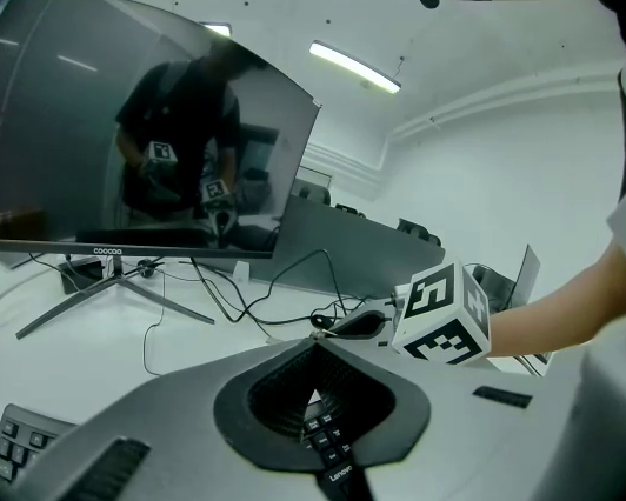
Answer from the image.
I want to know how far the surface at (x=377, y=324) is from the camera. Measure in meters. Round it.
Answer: 0.22 m
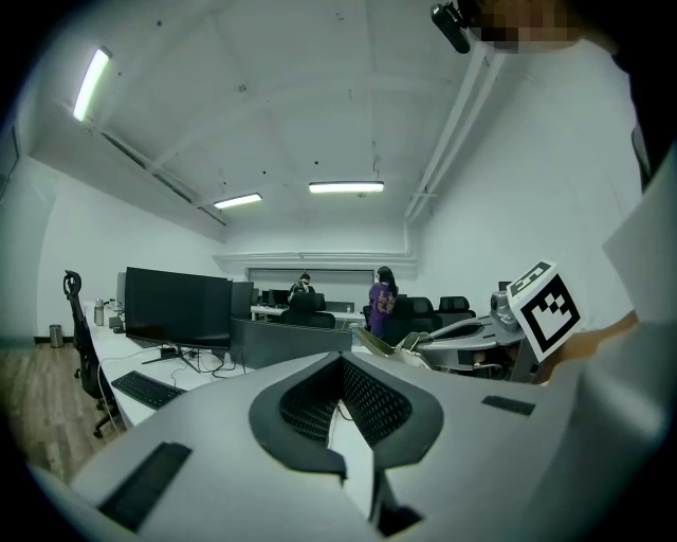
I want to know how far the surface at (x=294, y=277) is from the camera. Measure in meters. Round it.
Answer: 4.15 m
